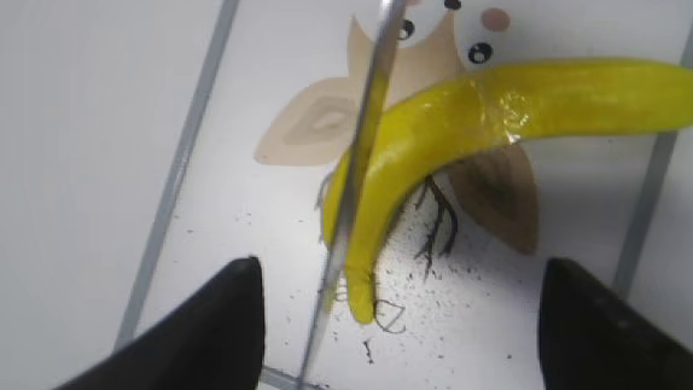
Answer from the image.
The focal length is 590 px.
Operator: How far is the banana in front of your fingers, counting only the gripper's forward direction? No need to be exact. Don't use digits.
Robot: Thirteen centimetres
Operator: Before grasping the banana, should you move the gripper right? Answer yes or no.
Robot: Yes
